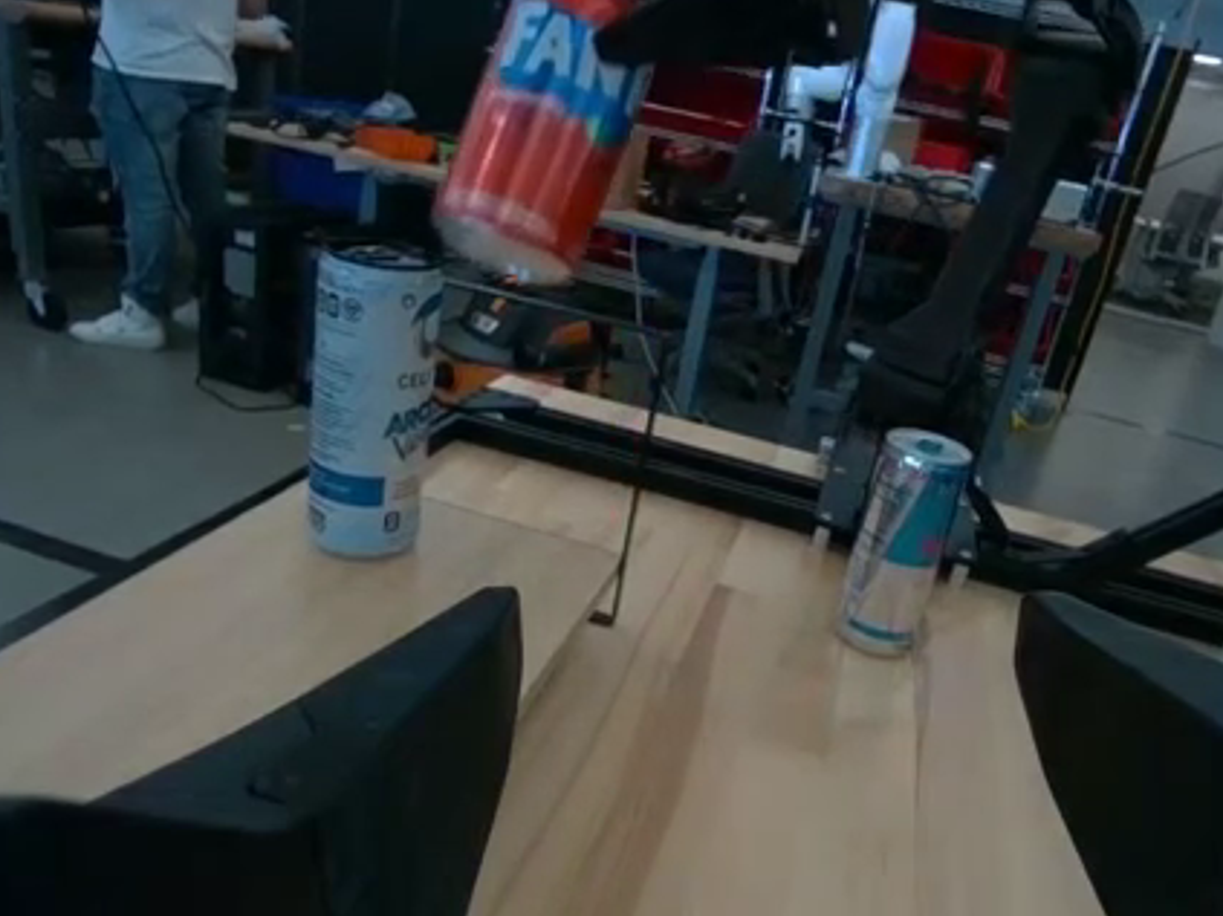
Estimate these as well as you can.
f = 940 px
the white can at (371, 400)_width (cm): 5
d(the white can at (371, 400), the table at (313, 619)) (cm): 11
